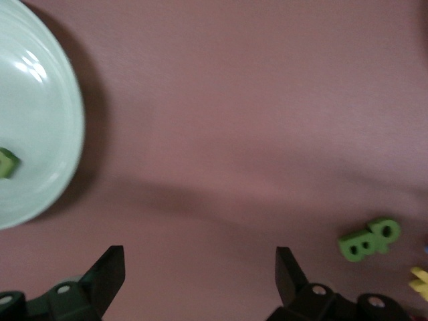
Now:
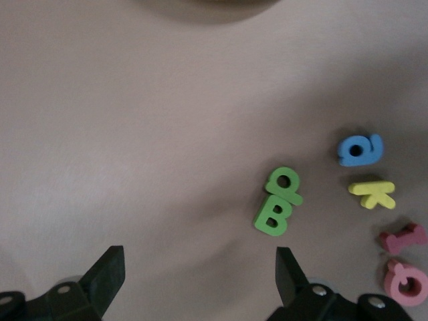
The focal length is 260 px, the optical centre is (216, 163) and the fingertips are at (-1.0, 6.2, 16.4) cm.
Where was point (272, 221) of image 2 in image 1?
[352, 249]
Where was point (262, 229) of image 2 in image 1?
[342, 249]
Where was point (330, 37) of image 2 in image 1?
out of view
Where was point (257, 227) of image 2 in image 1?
[340, 246]
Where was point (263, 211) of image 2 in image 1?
[353, 239]
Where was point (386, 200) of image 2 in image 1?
out of view
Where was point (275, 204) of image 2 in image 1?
[366, 241]
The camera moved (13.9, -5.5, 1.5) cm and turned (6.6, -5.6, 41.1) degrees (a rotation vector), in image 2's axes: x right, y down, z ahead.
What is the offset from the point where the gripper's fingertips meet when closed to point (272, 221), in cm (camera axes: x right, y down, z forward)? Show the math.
Match in image 1: (352, 249)
Lens distortion: small
With the camera's turn undone = (352, 249) rotated by (-6.6, 5.6, -41.1) degrees = (425, 156)
Parallax in x = 425 - 272 = 153 px
Pixels from centre = 425 - 216 = 209 px
Depth = (focal length * move right - pixels from centre * move ahead) / parallax = (260 * 13.9 - 209 * 1.5) / 153 = (3614 - 313.5) / 153 = 3300.5 / 153 = 21.6 cm
Right of the camera = (x - centre x) * depth / focal length = (272 - 216) * 21.6 / 260 = 4.7 cm
Down from the camera = (y - centre y) * depth / focal length = (221 - 163) * 21.6 / 260 = 4.8 cm
Offset = (right, down, depth) - fingertips = (4.7, 4.8, 21.6) - (-1.0, 6.2, 16.4) = (5.7, -1.4, 5.2) cm
If I closed now, would that point be between the fingertips? no
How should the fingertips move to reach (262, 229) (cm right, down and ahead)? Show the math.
Match in image 1: (342, 249)
Lens distortion: small
With the camera's turn undone = (342, 249) rotated by (-6.6, 5.6, -41.1) degrees = (416, 163)
Parallax in x = 416 - 262 = 154 px
Pixels from centre = 416 - 216 = 200 px
Depth = (focal length * move right - pixels from centre * move ahead) / parallax = (260 * 13.9 - 200 * 1.5) / 154 = (3614 - 300) / 154 = 3314 / 154 = 21.5 cm
Right of the camera = (x - centre x) * depth / focal length = (262 - 216) * 21.5 / 260 = 3.8 cm
Down from the camera = (y - centre y) * depth / focal length = (229 - 163) * 21.5 / 260 = 5.5 cm
Offset = (right, down, depth) - fingertips = (3.8, 5.5, 21.5) - (-1.0, 6.2, 16.4) = (4.8, -0.7, 5.1) cm
If I closed now, would that point be between the fingertips? no
